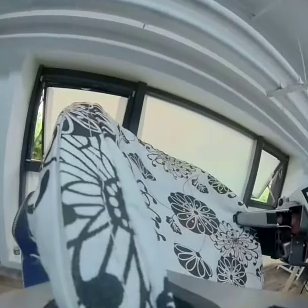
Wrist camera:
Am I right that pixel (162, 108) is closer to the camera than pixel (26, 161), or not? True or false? false
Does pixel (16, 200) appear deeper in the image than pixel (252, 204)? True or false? false
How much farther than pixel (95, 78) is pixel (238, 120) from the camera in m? approximately 0.49 m
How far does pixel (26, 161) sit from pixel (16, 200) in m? approximately 0.35 m
